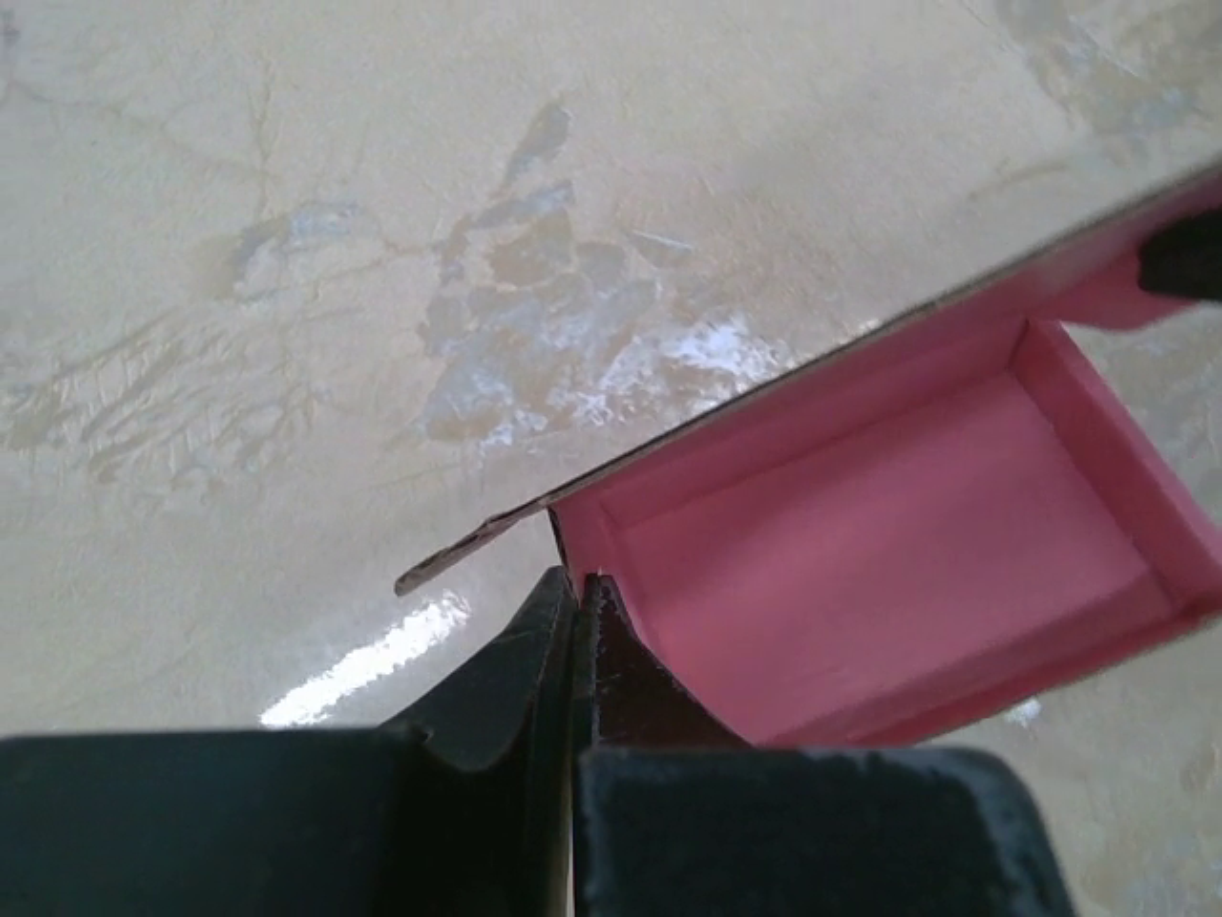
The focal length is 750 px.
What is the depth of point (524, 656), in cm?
9.7
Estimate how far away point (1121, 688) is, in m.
0.204
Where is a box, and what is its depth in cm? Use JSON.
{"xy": [930, 526], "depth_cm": 20.6}
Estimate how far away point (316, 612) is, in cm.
21.3
